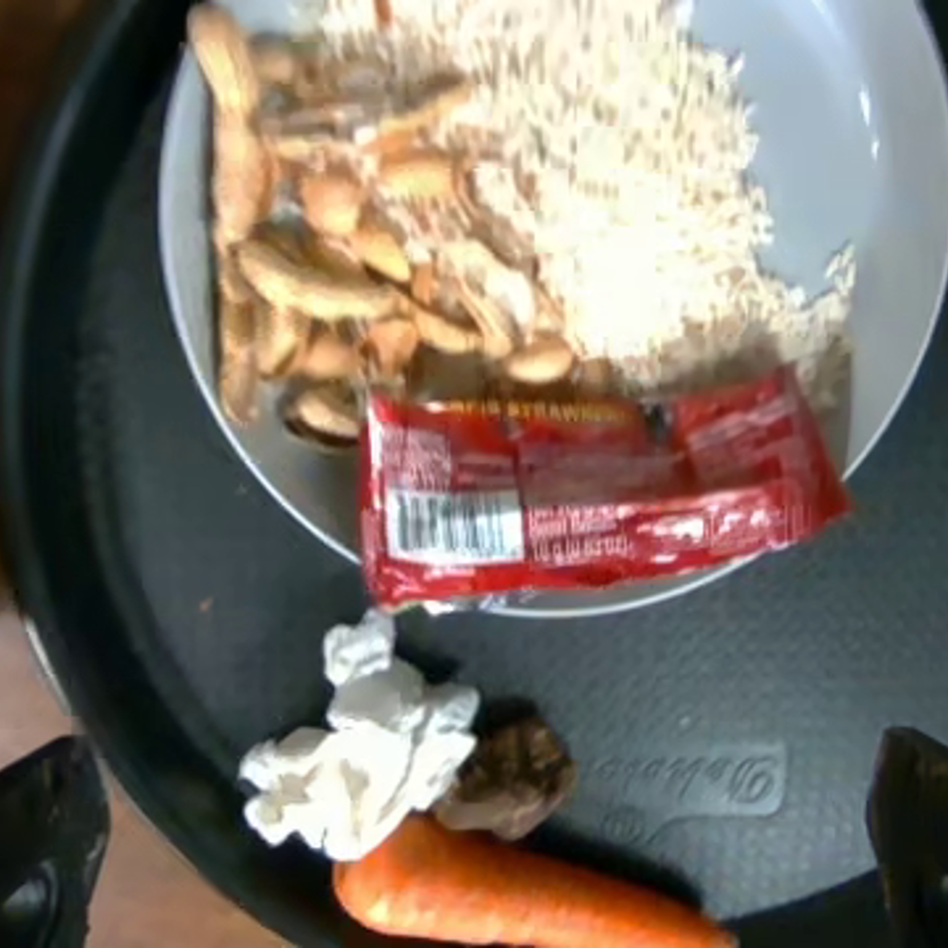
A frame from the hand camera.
* **the plate near (846, 88) lateral offset from jaws:** Right: 9 centimeters.
* **the plate near (846, 88) forward offset from the gripper tips along the gripper's pointing direction:** 16 centimeters.
* **Up/down (gripper camera) from the tool axis to the plate near (846, 88):** Up.
